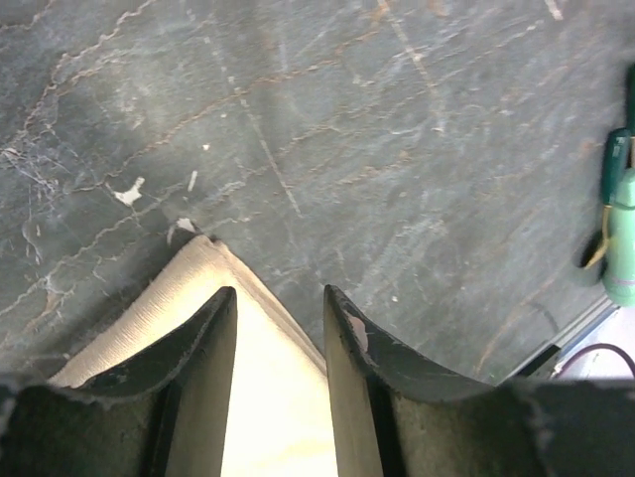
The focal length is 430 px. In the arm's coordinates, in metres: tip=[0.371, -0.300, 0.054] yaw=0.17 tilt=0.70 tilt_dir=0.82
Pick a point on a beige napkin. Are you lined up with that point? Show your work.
Beige napkin: pixel (278, 444)
Spot straight below the gripper: (226, 249)
Error right in the picture ≈ 0.024 m
Error up in the picture ≈ -0.140 m
Picture right, in the arm's axes = (cos(yaw), sin(yaw)) = (cos(0.17), sin(0.17)) = (0.986, 0.169)
Picture up, in the arm's axes = (-sin(yaw), cos(yaw)) = (-0.169, 0.986)
Move = error right × picture right + error up × picture up = 0.024 × (0.986, 0.169) + (-0.140) × (-0.169, 0.986) = (0.047, -0.134) m
New position = tip + move = (0.371, -0.300) + (0.047, -0.134) = (0.418, -0.434) m
Distance to move = √(0.047² + (-0.134)²) = 0.142 m
Lined up (within 0.02 m)? 0.142 ≥ 0.02, so no
